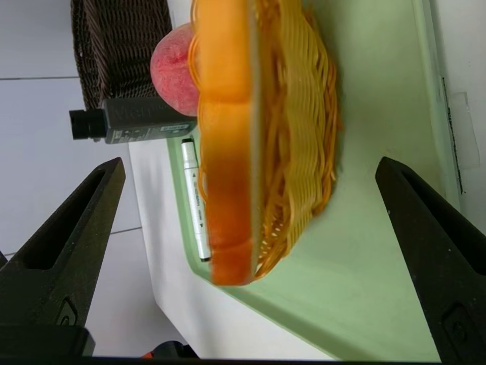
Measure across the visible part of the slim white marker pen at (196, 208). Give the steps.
Actual span ≈ 15.1 cm
Edge pixels: (186, 138), (204, 261)
Apparent span = sqrt((204 - 186)^2 + (261 - 138)^2) = 124 px
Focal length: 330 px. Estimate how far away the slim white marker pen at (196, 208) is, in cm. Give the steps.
Depth = focal length * actual span / apparent span = 330 * 15.1 / 124 = 40.2 cm
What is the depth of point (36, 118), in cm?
79.6
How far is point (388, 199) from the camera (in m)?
0.109
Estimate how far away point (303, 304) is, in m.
0.244
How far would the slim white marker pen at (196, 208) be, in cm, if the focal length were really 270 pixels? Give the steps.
Depth = focal length * actual span / apparent span = 270 * 15.1 / 124 = 32.9 cm
